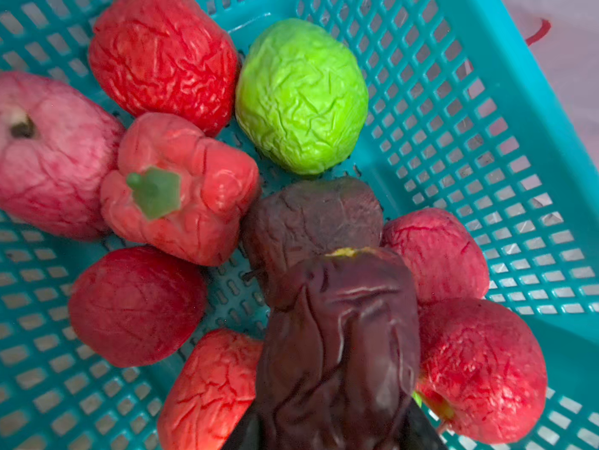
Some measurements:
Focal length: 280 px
Input: Give me the side offset to the teal basket at (469,144), measured from the fingertips.
1: right 8 centimetres
2: left 8 centimetres
Output: 1
Input: Which way should you move, and how far in each direction, so you point directly at the wrinkled red apple at (28,140)?
1: right 13 centimetres, down 7 centimetres
2: left 13 centimetres, up 7 centimetres
3: left 13 centimetres, down 7 centimetres
4: right 13 centimetres, up 7 centimetres
Output: 2
Input: find the forward offset of the wrinkled red apple at (28,140) from the fingertips along the gripper's axis
1: 2 centimetres
2: 6 centimetres
3: 3 centimetres
4: 12 centimetres
Output: 2
Input: How far forward until the jaws are level with the teal basket at (469,144)?
1: 19 centimetres
2: 13 centimetres
3: 9 centimetres
4: 27 centimetres
Output: 2
Input: up/down in my cam frame to face the teal basket at (469,144)
1: up
2: down
Output: 1
